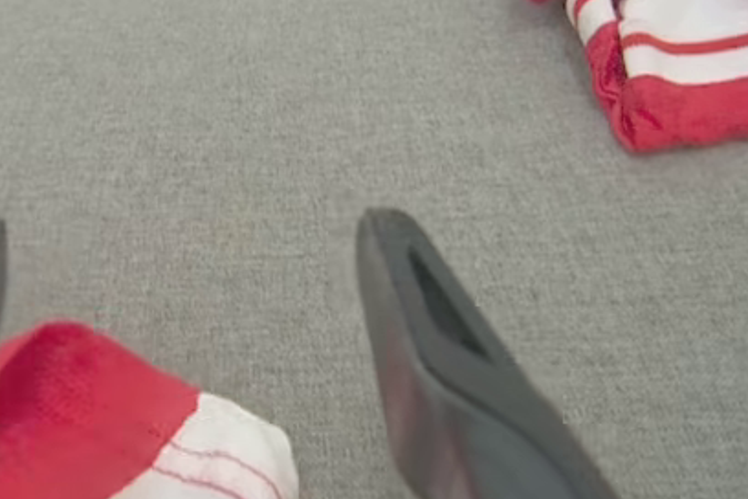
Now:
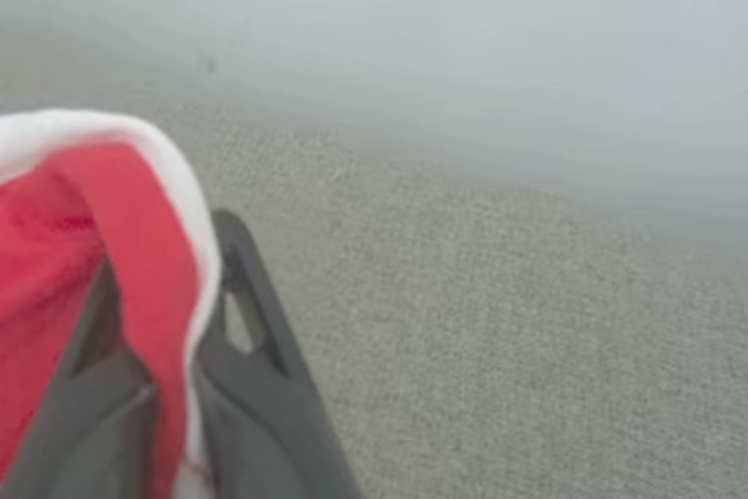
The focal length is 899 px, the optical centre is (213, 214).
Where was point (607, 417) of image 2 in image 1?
out of view
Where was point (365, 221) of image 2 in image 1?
out of view
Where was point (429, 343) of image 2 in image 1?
out of view
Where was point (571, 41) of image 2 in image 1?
out of view
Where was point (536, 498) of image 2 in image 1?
out of view
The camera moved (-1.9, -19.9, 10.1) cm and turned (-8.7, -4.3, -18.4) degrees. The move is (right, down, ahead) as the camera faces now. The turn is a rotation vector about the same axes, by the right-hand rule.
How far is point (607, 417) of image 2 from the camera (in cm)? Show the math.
In image 1: out of view, so can't triangulate
Estimated depth ≈ 24.8 cm
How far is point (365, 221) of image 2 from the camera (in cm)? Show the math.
In image 1: out of view, so can't triangulate
Estimated depth ≈ 30.0 cm
